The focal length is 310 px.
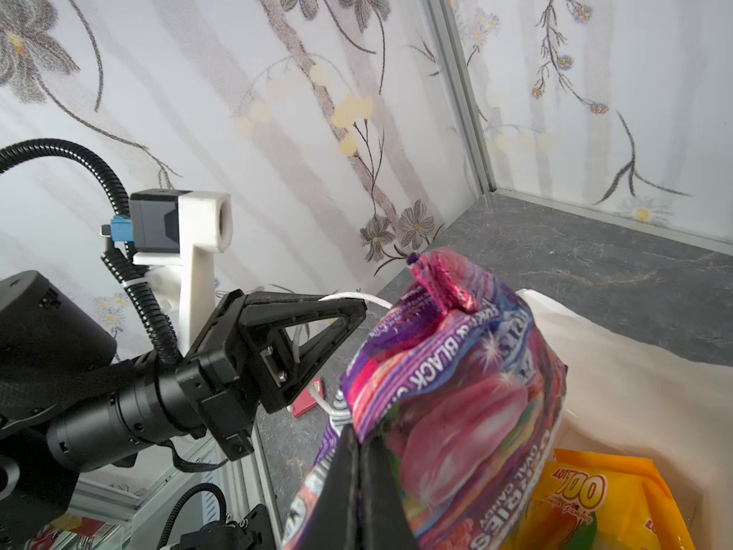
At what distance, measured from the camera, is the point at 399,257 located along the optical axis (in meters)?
0.754

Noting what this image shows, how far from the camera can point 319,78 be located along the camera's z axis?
20.31 inches

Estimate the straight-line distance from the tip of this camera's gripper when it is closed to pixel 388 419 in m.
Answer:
0.017

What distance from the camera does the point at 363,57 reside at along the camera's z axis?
0.536 metres

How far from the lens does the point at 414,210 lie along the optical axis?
720mm

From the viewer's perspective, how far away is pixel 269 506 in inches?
19.95

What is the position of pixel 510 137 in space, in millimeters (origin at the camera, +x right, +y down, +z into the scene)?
(296, -266, 640)

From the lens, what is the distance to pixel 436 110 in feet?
2.111

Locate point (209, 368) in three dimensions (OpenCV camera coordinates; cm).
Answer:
(-8.4, 4.7, 16.6)

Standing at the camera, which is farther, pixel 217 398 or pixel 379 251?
pixel 379 251

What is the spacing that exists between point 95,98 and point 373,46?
0.428 m

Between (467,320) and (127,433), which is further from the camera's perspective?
(127,433)

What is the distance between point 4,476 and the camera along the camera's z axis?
0.178 metres

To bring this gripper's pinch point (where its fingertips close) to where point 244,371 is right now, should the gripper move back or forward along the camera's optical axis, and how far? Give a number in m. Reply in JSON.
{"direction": "forward", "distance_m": 0.096}

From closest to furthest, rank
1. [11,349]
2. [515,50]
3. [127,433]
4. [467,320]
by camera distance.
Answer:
[467,320] < [11,349] < [127,433] < [515,50]

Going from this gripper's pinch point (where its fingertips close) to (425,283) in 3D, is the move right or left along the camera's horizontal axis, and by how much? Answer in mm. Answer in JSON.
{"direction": "right", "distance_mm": 23}

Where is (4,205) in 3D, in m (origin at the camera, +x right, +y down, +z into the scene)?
(-0.472, -0.085, 0.391)

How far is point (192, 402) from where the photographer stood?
0.168 meters

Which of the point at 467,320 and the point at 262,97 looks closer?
the point at 467,320

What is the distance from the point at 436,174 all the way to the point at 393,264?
21.8 centimetres

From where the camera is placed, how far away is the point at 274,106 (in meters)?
0.500

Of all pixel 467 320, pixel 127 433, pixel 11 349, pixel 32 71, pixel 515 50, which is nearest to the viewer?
pixel 467 320

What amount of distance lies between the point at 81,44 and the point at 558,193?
798 millimetres

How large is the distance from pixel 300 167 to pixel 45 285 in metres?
0.438

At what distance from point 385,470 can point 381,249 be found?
653 millimetres

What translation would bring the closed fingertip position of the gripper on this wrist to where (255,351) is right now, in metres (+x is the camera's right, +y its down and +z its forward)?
(-0.067, -0.002, 0.100)

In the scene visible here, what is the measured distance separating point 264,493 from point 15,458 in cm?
42.3
